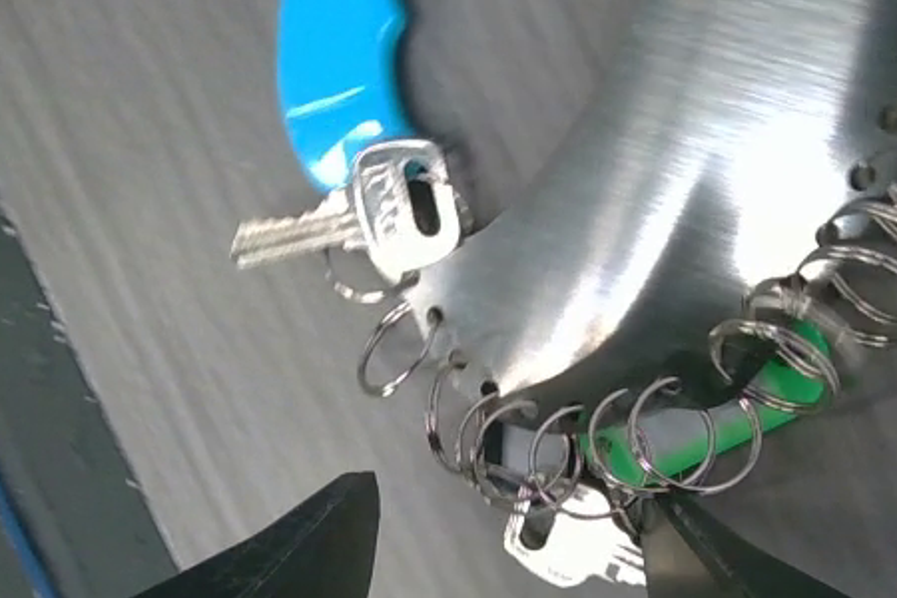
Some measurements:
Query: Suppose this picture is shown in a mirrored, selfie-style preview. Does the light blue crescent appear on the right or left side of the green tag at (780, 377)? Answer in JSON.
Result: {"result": "right"}
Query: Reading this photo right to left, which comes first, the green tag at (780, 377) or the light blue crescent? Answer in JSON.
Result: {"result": "the green tag"}
